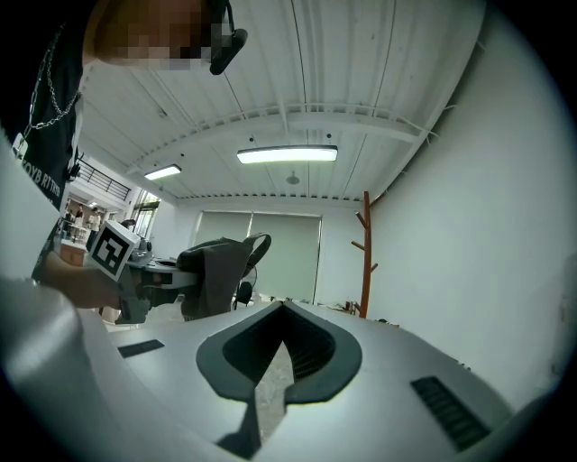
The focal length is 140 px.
Prompt: Which one is more in the foreground, the spot at (310,213) or the spot at (194,160)?
Response: The spot at (194,160)

Prompt: Do you think the spot at (367,125) or the spot at (234,212) is closer to the camera?
Response: The spot at (367,125)

Prompt: The spot at (382,125) and the coat rack: which of them is farther from the lens?
Response: The spot at (382,125)

